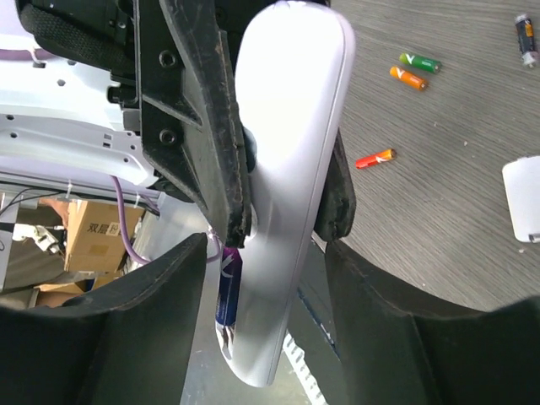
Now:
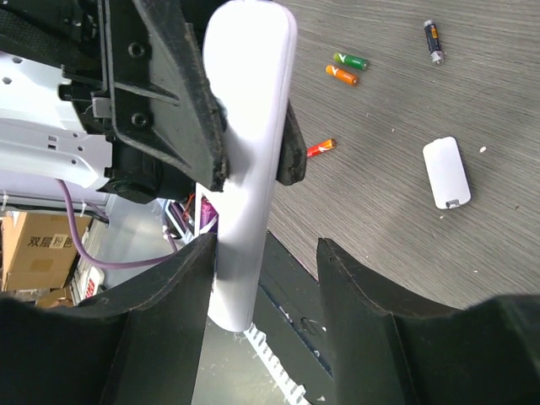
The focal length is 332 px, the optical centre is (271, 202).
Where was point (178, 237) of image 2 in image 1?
hidden
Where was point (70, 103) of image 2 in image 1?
[118, 105]
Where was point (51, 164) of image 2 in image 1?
[105, 161]
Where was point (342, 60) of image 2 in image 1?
[410, 61]
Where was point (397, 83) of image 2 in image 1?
[475, 90]
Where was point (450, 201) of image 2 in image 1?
[534, 233]
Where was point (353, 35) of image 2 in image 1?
[425, 34]
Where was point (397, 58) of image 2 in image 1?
[477, 60]
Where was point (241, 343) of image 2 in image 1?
[278, 356]
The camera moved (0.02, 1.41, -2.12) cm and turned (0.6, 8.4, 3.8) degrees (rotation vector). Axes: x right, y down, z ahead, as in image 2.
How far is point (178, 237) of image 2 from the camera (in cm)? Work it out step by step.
In image 1: hidden, so can't triangulate
Depth by eye ~ 55.9 cm
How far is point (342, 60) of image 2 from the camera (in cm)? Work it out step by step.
In image 1: (410, 61)
Lens distortion: small
Without the rotation = (410, 61) rotated by (-0.6, -8.4, -3.8) degrees = (346, 65)
Shift in y = 65 - 60 = 5 px, too small to triangulate
Depth by eye ~ 35.5 cm
